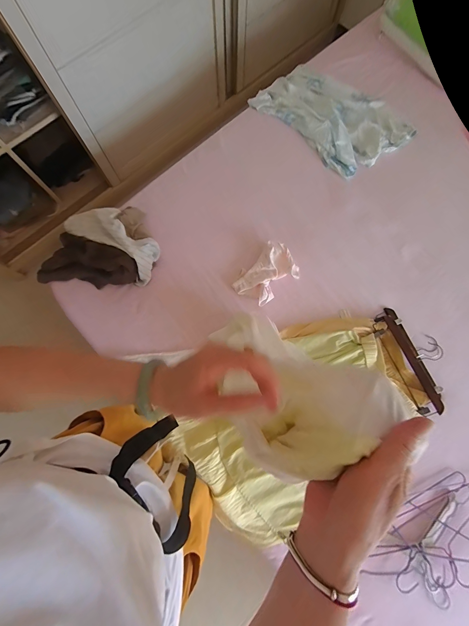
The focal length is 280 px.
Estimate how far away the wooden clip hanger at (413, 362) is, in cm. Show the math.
Opposite edges: (383, 308), (440, 414)
Physical size ≈ 36.6 cm
Size in pixels = sqrt((440 - 383)^2 + (414 - 308)^2) = 120 px
Distance from the camera = focal length * physical size / size in pixels = 280 * 36.6 / 120 = 85.4 cm
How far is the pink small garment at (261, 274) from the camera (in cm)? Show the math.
Opposite edges: (283, 244), (239, 295)
Physical size ≈ 21.7 cm
Size in pixels = sqrt((283 - 239)^2 + (295 - 244)^2) = 67 px
Distance from the camera = focal length * physical size / size in pixels = 280 * 21.7 / 67 = 90.7 cm
